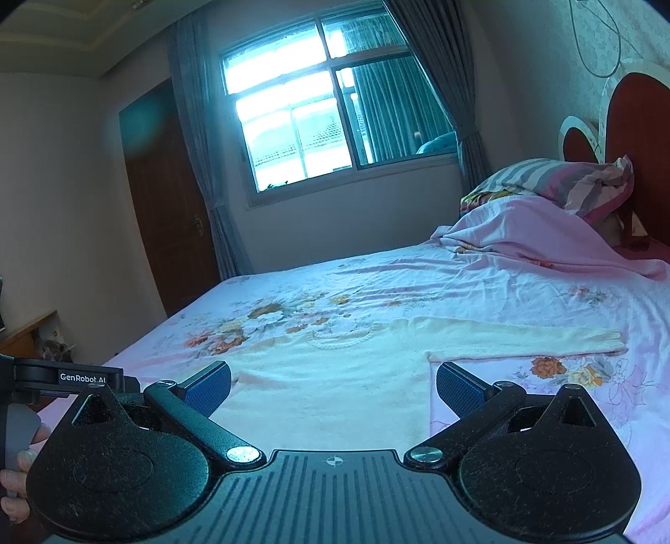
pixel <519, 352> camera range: 0.48 meters
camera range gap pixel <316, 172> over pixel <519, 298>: 1.69 meters
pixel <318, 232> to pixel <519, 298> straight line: 1.78 meters
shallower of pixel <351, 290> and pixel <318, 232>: Pixel <351, 290>
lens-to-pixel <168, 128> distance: 2.23 meters
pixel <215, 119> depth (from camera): 2.15 meters
